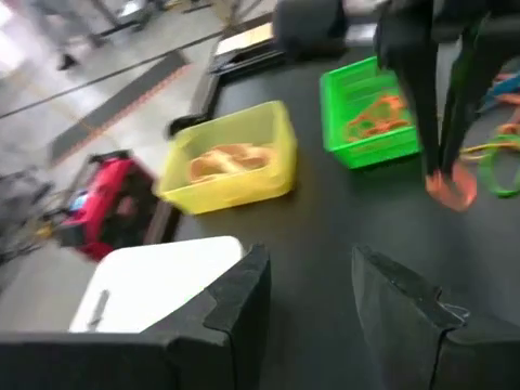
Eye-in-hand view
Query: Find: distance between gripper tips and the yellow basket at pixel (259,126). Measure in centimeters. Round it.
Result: About 43 cm
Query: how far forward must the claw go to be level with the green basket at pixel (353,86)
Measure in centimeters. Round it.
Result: About 42 cm
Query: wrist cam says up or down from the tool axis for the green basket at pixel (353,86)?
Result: Up
